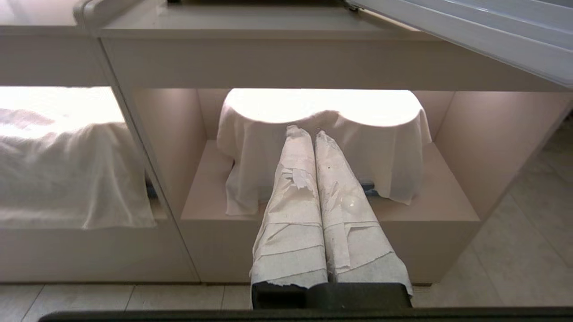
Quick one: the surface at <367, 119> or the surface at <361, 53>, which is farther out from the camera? The surface at <367, 119>.
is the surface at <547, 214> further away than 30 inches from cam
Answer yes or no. Yes.
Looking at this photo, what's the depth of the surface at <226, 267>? Approx. 37.9 inches.
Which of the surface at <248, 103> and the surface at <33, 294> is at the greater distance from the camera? The surface at <33, 294>.
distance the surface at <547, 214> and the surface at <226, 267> Approx. 56.0 inches.
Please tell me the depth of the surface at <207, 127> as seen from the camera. Approx. 39.5 inches.
